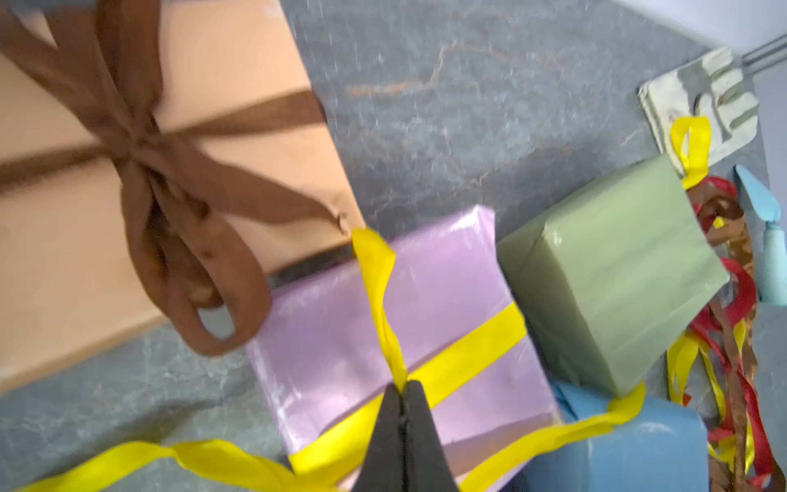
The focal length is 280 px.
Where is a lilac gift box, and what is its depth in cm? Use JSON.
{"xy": [318, 363], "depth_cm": 11.9}
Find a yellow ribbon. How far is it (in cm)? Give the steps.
Position in the image: (695, 125)
Edges: (688, 117), (700, 181)
Apparent size = sqrt((700 - 688)^2 + (181 - 117)^2) = 65 px
Actual size: about 7.9 cm
Depth = focal length * actual size / apparent size = 280 * 7.9 / 65 = 34.0 cm
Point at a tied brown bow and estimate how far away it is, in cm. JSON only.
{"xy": [198, 267], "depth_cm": 11.7}
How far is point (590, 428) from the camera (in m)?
0.17
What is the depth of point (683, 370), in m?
0.31
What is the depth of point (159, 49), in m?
0.12
